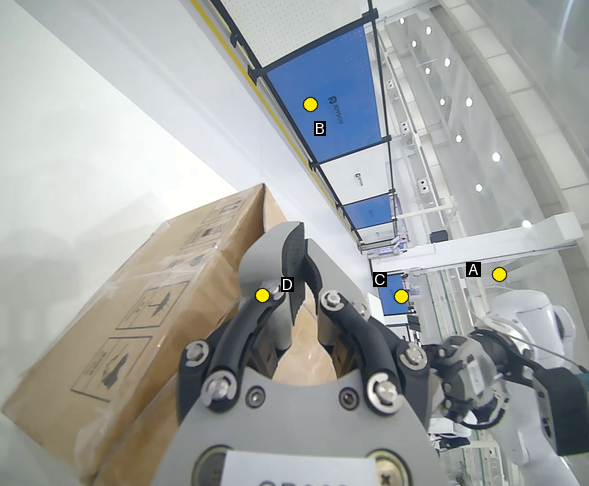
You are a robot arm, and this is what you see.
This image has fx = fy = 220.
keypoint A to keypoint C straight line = 2.7 m.
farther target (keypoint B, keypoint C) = Keypoint C.
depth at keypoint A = 5.3 m.
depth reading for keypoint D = 0.1 m.
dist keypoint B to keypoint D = 2.7 m.
